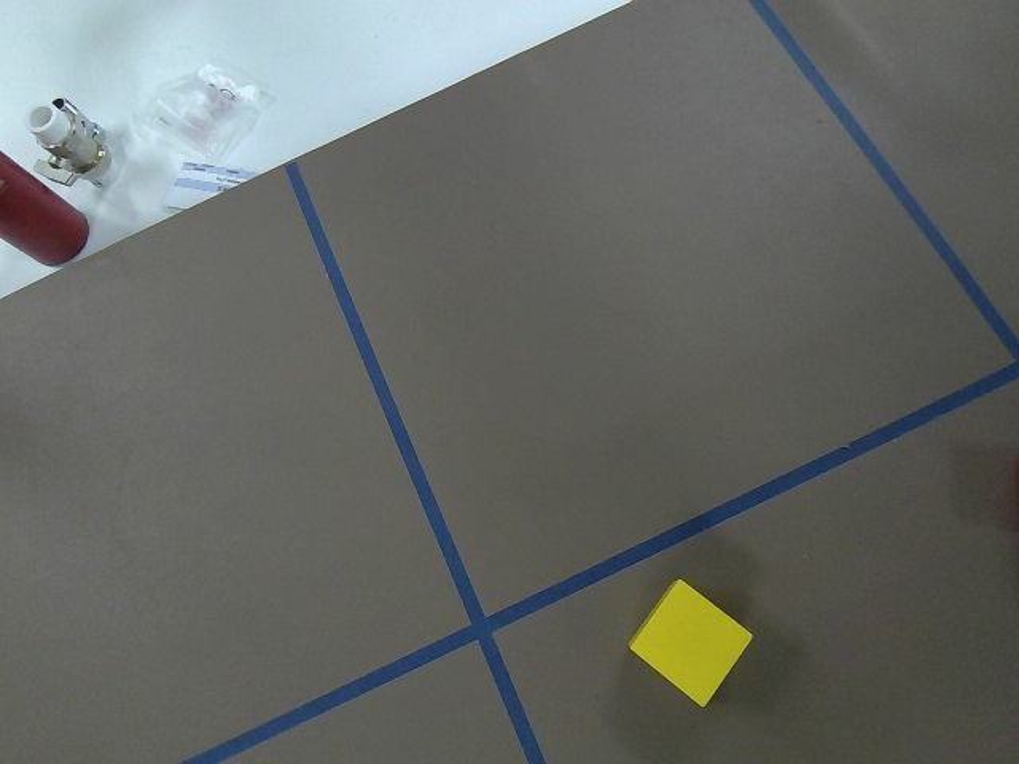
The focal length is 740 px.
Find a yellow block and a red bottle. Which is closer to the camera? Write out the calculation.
Yellow block: at (690, 643), depth ≈ 42.4 cm
Red bottle: at (40, 231), depth ≈ 69.9 cm
Comparison: 42.4 < 69.9
Closer: yellow block
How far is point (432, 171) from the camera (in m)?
0.589
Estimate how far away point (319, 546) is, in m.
0.515
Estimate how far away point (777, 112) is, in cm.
56.7
